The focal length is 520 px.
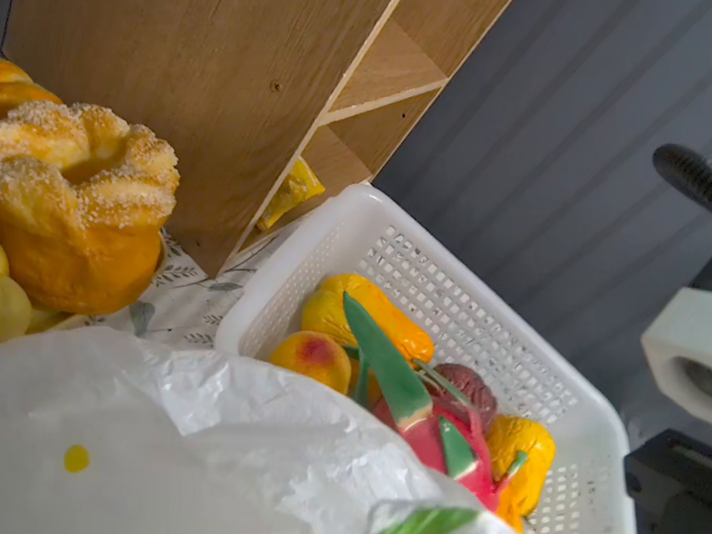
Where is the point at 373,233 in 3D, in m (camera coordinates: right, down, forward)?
(0.018, -0.028, 0.491)

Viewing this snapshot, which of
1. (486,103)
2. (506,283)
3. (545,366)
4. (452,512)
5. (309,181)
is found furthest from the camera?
(506,283)

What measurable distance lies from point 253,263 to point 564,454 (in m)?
0.351

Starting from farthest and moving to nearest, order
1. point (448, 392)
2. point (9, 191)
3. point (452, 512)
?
1. point (448, 392)
2. point (9, 191)
3. point (452, 512)

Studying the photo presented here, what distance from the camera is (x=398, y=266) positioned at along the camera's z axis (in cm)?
49.6

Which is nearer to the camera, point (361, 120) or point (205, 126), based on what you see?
point (205, 126)

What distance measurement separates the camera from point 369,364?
385mm

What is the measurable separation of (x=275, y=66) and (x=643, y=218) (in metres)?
0.499

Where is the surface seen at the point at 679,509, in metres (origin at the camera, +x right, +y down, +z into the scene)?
(0.111, 0.078, 0.169)

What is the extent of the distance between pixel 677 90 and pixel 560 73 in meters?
0.127

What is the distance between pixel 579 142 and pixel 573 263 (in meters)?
0.150

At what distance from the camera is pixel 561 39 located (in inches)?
23.79

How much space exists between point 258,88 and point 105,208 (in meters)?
0.128

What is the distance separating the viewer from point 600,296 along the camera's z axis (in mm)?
691

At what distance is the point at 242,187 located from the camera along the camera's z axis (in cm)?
40.4

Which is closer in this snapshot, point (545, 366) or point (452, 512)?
point (452, 512)

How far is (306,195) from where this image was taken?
1.795ft

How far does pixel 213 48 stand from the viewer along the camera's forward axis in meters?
0.375

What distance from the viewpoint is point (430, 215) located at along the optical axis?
0.753 meters

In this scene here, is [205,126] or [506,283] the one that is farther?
[506,283]

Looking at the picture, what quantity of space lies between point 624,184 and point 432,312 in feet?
1.032

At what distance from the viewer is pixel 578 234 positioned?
2.213 feet

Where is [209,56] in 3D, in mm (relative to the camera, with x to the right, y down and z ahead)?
(-103, -138, 378)
